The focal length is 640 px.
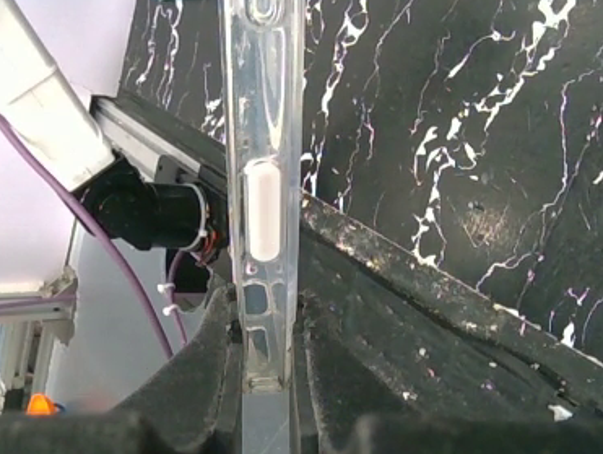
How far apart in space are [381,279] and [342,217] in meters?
0.058

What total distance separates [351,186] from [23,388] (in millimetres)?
780

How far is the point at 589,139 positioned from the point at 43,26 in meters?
0.653

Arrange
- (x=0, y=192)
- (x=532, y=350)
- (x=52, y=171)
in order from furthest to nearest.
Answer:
(x=0, y=192)
(x=52, y=171)
(x=532, y=350)

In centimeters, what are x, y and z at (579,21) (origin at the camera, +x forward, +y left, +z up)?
(35.0, -15.1, 11.2)

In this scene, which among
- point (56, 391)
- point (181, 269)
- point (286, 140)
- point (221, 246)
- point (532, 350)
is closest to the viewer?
point (286, 140)

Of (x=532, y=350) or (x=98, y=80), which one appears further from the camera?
(x=98, y=80)

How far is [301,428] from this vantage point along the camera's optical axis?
0.085m

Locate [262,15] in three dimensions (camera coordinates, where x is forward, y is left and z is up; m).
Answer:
(0.089, 0.006, 0.030)

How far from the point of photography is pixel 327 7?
0.502 m

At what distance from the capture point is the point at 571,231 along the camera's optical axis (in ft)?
1.149

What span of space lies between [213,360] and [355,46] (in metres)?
0.413

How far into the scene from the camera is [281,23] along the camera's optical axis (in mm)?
90

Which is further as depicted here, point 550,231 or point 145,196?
point 145,196

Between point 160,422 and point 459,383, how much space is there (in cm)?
35.7

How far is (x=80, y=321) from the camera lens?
0.861 meters

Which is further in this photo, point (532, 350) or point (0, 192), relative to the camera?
point (0, 192)

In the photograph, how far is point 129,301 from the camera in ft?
2.461

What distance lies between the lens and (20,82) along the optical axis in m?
0.444

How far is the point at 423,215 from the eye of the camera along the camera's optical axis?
1.400 feet

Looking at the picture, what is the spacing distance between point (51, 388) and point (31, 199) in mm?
298

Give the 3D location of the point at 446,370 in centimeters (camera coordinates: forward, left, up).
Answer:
(41.3, -9.2, -9.2)

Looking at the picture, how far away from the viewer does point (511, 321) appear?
38.0cm
